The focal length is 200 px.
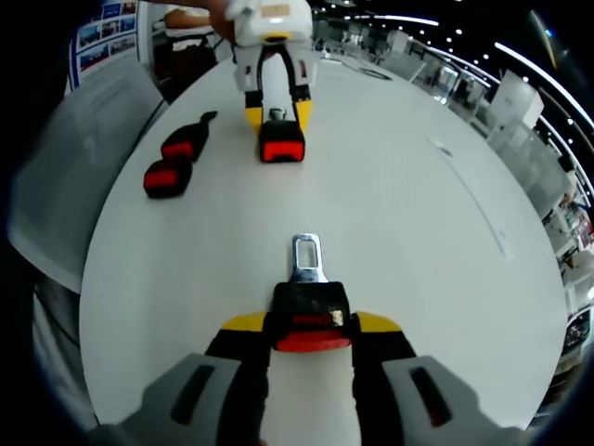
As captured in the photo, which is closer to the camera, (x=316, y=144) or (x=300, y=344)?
(x=300, y=344)

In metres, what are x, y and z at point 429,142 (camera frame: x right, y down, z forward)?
(0.274, -0.186, 0.336)

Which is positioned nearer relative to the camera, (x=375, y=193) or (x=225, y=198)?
(x=225, y=198)

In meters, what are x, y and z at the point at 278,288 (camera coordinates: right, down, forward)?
(-0.016, 0.040, 0.125)

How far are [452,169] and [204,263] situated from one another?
1.401 ft

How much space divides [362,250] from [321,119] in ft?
0.815

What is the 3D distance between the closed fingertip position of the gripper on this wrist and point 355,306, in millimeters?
41

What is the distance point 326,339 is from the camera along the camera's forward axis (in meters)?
0.106

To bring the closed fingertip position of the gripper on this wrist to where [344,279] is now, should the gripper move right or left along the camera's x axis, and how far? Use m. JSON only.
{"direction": "right", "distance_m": 0.030}

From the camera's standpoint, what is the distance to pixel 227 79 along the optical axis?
17.18 inches

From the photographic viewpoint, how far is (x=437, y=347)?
0.405ft

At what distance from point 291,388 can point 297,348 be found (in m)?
0.037

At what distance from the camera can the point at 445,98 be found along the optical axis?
316.8 centimetres

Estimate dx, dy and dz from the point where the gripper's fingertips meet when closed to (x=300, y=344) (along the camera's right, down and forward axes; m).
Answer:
(-0.006, 0.010, -0.020)

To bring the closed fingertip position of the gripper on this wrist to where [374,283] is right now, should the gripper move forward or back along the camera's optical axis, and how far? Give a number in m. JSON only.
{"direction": "forward", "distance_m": 0.030}

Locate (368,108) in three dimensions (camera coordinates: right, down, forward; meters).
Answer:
(0.149, -0.276, 0.377)

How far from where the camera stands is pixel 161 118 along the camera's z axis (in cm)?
28.5

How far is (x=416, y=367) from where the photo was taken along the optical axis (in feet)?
0.161

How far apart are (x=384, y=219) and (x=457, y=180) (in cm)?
22.6

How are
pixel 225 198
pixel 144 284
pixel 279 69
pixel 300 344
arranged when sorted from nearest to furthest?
pixel 300 344 → pixel 144 284 → pixel 225 198 → pixel 279 69

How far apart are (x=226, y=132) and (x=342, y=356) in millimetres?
308

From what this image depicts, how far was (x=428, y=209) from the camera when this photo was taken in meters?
0.216

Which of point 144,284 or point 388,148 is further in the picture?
point 388,148

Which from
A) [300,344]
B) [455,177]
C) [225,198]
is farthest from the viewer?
[455,177]

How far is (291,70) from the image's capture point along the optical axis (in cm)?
18.0

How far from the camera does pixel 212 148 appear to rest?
23.0cm

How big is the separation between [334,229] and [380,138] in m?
0.219
